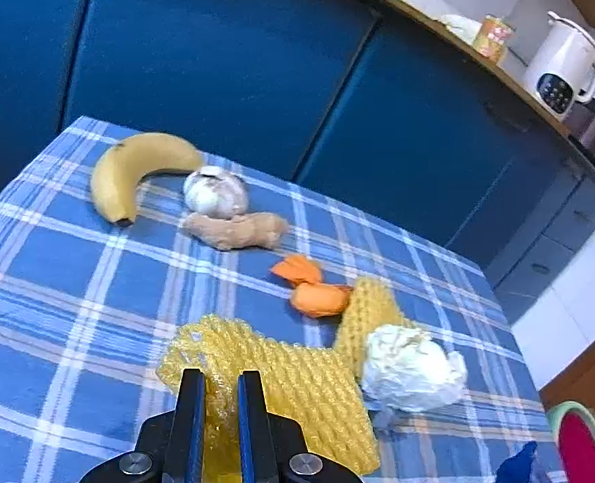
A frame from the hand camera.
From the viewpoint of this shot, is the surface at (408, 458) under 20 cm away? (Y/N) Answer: N
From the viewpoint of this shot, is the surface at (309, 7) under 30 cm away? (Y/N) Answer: N
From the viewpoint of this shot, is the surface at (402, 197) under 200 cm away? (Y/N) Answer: Y
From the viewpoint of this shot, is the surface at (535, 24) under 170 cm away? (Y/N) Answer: Y
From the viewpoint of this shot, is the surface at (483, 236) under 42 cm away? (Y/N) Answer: N
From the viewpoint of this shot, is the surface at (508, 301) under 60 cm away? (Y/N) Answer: N
